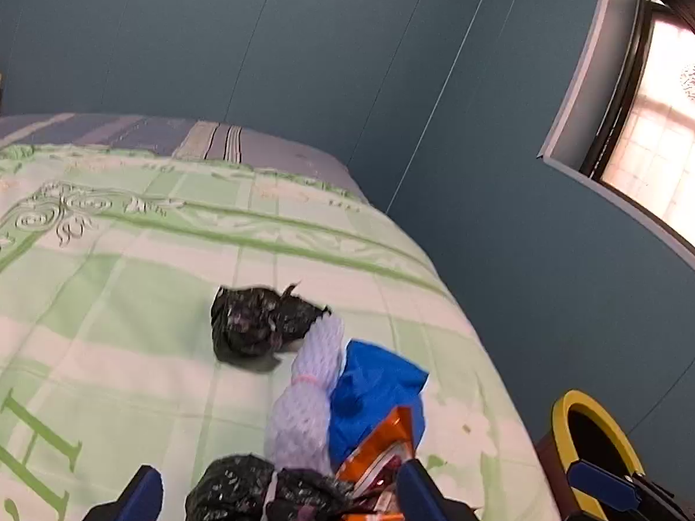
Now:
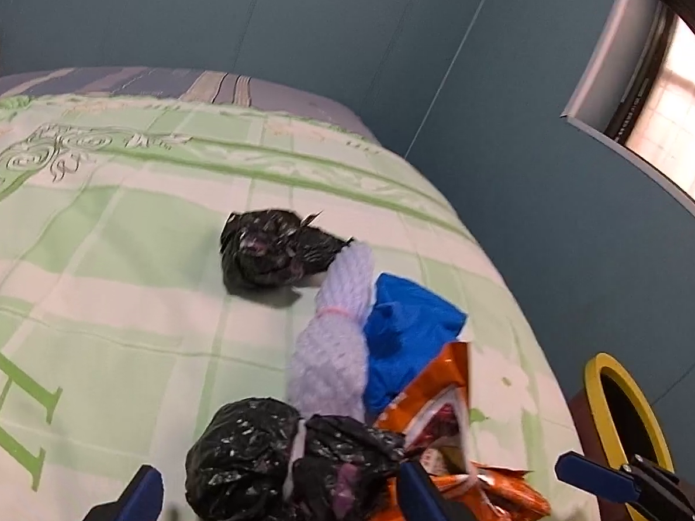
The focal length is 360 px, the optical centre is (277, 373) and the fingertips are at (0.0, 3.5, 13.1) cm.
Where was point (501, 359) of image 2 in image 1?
[463, 409]
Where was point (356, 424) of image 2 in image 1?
[316, 475]
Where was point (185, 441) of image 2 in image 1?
[184, 487]
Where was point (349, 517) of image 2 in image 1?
out of view
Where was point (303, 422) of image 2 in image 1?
[276, 473]
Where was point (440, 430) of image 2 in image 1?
[391, 477]
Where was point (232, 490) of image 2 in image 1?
out of view
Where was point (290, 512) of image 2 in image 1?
out of view
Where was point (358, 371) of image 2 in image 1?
[319, 433]
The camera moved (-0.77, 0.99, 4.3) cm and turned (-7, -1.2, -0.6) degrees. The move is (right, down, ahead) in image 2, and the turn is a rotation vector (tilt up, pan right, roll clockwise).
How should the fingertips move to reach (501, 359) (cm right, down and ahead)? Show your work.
Match in image 1: (463, 409)
Lens distortion: too large to triangulate
Depth by eye: about 26.4 cm
Right of the camera: about 19.1 cm
Down from the camera: about -1.2 cm
Offset = (right, down, depth) - fingertips = (19.1, -1.2, 26.4) - (0.0, 3.5, 13.1) = (19.1, -4.7, 13.3) cm
Would closing now pinch that exact spot? no
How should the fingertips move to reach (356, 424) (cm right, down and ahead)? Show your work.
Match in image 1: (316, 475)
Lens distortion: small
Corrected for the turn = (316, 475) rotated by (7, 1.2, 0.6) degrees = (322, 429)
Parallax in x = 322 - 356 = -34 px
Pixels from centre = 322 - 277 = 45 px
Depth = (focal length * move right - pixels from centre * move ahead) / parallax = (360 * (-0.77) - 45 * 4.3) / (-34) = (-277.2 - 193.5) / (-34) = -470.7 / (-34) = 13.8 cm
Right of the camera = (x - centre x) * depth / focal length = (356 - 277) * 13.8 / 360 = 3.0 cm
Down from the camera = (y - centre y) * depth / focal length = (424 - 373) * 13.8 / 360 = 2.0 cm
Offset = (right, down, depth) - fingertips = (3.0, 2.0, 13.8) - (0.0, 3.5, 13.1) = (3.0, -1.5, 0.7) cm
Would closing now pinch that exact spot? maybe
